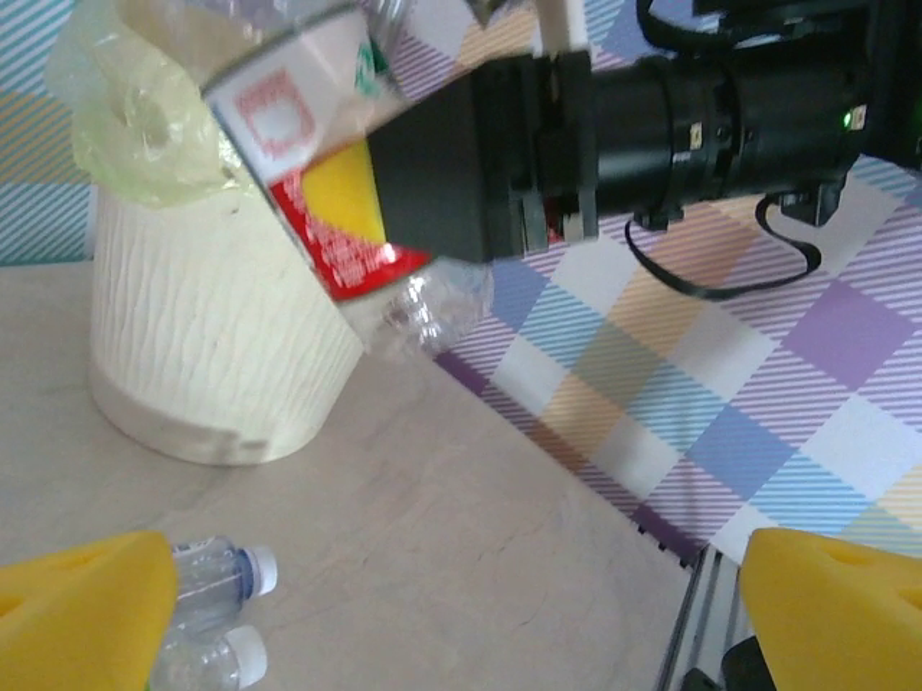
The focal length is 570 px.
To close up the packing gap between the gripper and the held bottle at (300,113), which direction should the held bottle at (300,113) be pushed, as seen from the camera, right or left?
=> Right
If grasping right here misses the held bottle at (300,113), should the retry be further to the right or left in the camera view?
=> Left
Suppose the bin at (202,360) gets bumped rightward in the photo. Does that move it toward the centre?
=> Yes
